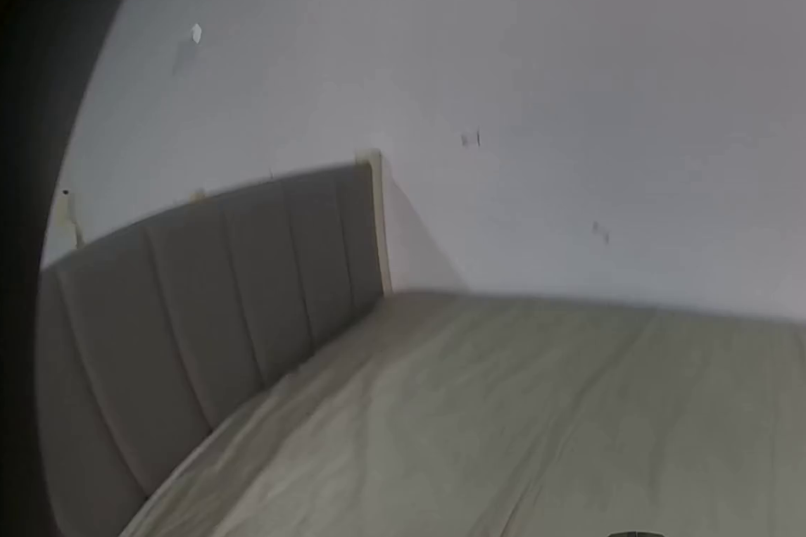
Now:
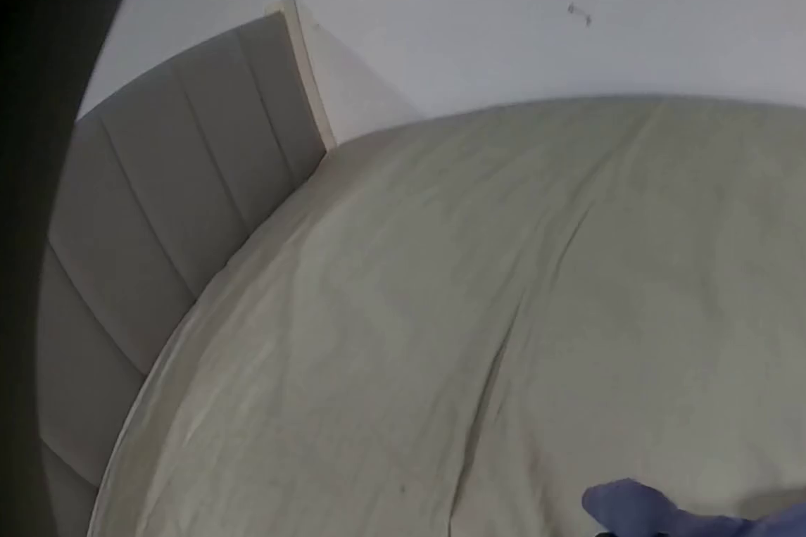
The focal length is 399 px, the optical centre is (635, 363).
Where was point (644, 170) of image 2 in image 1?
[629, 383]
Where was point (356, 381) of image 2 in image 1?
[419, 501]
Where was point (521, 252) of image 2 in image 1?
[537, 438]
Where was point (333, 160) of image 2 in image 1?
[389, 305]
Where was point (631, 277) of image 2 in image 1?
[606, 467]
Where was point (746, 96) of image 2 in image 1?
[725, 308]
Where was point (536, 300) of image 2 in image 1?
[543, 473]
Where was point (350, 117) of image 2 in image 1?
[407, 271]
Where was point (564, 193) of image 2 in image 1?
[570, 395]
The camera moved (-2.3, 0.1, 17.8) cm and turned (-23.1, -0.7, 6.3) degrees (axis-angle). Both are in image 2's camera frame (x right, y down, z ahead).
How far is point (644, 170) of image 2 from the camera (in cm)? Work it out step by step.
Match in image 1: (629, 383)
Lens distortion: too large to triangulate
Depth ≈ 42.9 cm
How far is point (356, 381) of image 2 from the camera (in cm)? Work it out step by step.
Match in image 1: (419, 501)
Lens distortion: too large to triangulate
Depth ≈ 24.4 cm
